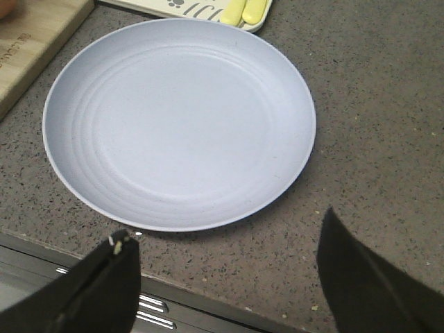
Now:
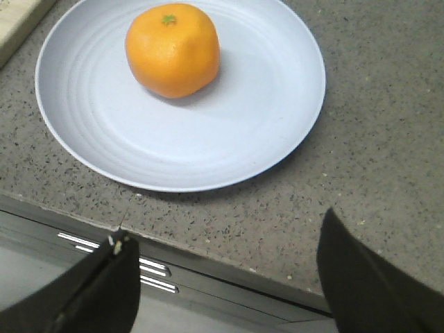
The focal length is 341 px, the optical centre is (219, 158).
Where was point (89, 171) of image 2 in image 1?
[91, 210]
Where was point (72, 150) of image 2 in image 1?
[75, 191]
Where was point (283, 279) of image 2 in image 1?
[278, 318]
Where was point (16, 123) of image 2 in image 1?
[23, 164]
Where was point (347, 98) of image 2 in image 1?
[337, 137]
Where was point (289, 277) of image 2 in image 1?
[284, 315]
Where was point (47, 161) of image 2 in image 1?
[51, 200]
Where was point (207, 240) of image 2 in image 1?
[204, 279]
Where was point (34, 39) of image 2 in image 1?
[41, 82]
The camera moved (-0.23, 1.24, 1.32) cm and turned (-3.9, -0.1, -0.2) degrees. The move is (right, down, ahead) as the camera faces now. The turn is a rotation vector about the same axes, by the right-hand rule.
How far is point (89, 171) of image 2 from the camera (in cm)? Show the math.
Match in image 1: (91, 210)
Lens distortion: small
Without the rotation = (91, 210) rotated by (3.9, 0.1, 0.2) degrees = (93, 186)
Disparity in y = 186 - 171 = 15 px
Pixels from centre = 186 - 158 = 28 px
Depth = (focal length × move down - pixels from centre × move ahead) / disparity = (341 × 1.24 - 28 × 1.32) / 15 = (422.84 - 36.96) / 15 = 385.88 / 15 = 25.7 cm
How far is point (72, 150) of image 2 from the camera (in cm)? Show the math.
Match in image 1: (75, 191)
Lens distortion: small
Without the rotation = (75, 191) rotated by (3.9, 0.1, 0.2) degrees = (76, 167)
Disparity in y = 167 - 150 = 17 px
Pixels from centre = 167 - 158 = 9 px
Depth = (focal length × move down - pixels from centre × move ahead) / disparity = (341 × 1.24 - 9 × 1.32) / 17 = (422.84 - 11.88) / 17 = 410.96 / 17 = 24.2 cm
